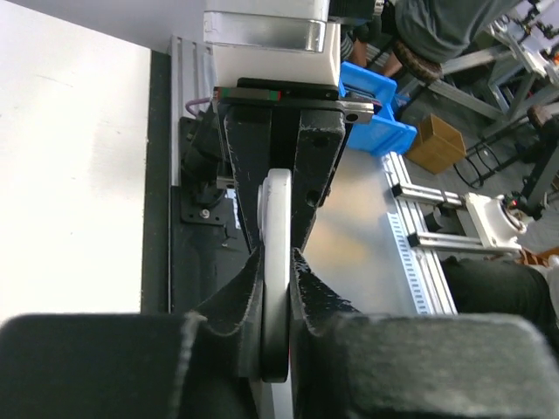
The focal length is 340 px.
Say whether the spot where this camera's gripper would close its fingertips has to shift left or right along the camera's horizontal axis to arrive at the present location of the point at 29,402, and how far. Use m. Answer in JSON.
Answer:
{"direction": "left", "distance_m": 0.020}

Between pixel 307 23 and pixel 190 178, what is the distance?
0.426 metres

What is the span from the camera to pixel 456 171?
10.037 ft

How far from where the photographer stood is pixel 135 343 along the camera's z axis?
0.106 ft

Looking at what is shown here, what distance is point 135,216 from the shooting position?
471 millimetres

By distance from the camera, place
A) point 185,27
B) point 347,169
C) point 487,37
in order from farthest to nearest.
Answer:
point 487,37 → point 347,169 → point 185,27

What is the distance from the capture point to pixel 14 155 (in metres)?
0.423

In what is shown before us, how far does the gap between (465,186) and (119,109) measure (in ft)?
10.219

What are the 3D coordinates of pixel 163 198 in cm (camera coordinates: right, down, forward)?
(-17.5, -2.4, 50.7)

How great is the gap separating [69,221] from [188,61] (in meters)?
0.398

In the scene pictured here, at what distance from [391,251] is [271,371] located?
0.675m

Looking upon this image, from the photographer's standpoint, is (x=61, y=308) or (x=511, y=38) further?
(x=511, y=38)

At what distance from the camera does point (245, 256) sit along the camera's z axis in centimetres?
52.7

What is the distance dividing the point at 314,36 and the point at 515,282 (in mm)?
1061

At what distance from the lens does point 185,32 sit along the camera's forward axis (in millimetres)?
670

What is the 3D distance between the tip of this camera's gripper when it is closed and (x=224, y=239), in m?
0.382

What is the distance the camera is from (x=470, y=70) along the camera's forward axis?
380.1 cm

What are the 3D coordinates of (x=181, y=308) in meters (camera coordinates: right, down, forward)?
(-0.130, 0.121, 0.443)

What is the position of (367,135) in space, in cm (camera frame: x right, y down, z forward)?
(19.1, -17.7, 76.5)

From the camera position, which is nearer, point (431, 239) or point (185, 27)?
point (185, 27)

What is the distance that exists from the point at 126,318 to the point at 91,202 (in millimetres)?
476

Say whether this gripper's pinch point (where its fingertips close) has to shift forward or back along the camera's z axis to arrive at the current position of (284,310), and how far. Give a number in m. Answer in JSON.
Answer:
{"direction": "back", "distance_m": 0.051}

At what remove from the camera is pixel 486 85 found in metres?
4.041

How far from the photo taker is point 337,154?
6.85 inches

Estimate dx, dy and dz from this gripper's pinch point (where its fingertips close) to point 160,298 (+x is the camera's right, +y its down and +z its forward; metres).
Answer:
(-0.155, 0.090, 0.291)

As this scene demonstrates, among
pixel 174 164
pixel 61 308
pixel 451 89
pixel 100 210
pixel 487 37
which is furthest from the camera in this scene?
pixel 451 89

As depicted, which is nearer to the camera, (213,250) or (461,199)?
(213,250)
